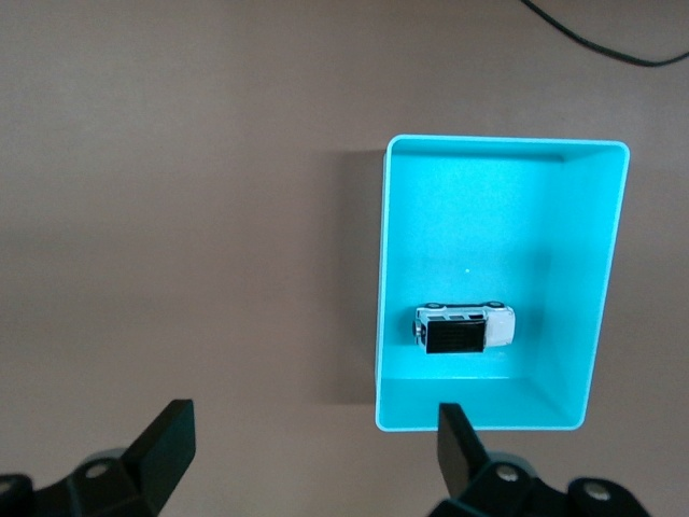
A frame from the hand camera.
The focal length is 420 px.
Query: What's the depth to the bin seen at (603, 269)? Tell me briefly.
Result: Maybe 42.9 cm.
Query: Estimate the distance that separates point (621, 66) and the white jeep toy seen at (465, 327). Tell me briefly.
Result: About 35.9 cm.
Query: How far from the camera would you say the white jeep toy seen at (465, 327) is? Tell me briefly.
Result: 49.4 cm.
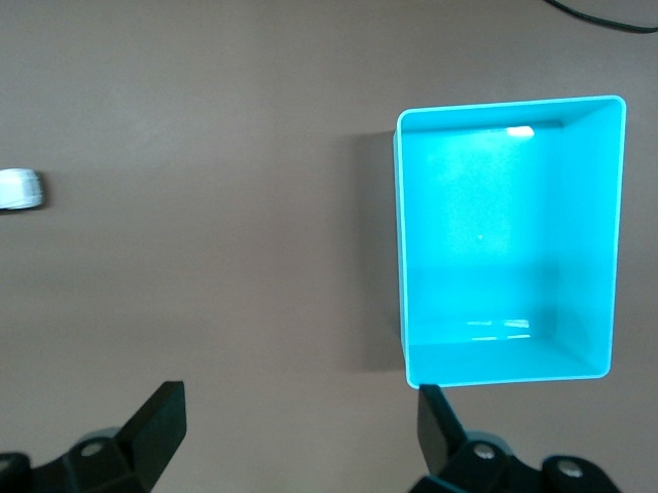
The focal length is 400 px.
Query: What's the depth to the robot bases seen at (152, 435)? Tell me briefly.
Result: Maybe 12.2 cm.
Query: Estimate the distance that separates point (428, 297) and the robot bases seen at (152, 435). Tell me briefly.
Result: About 47.4 cm.
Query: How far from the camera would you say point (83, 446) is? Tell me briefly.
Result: 10.6 cm.
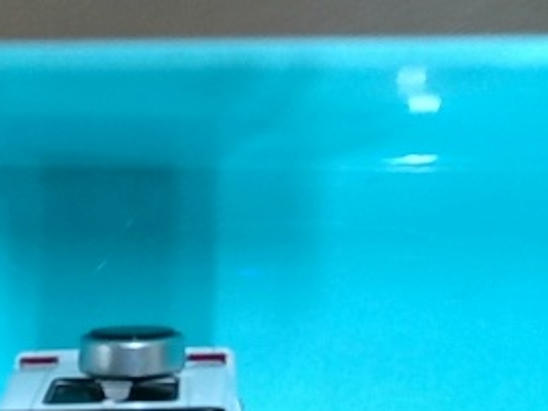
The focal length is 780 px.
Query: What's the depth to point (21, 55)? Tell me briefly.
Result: Maybe 13.6 cm.
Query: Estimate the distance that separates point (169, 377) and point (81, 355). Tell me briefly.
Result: About 1.9 cm.
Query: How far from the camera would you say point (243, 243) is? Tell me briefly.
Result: 23.2 cm.
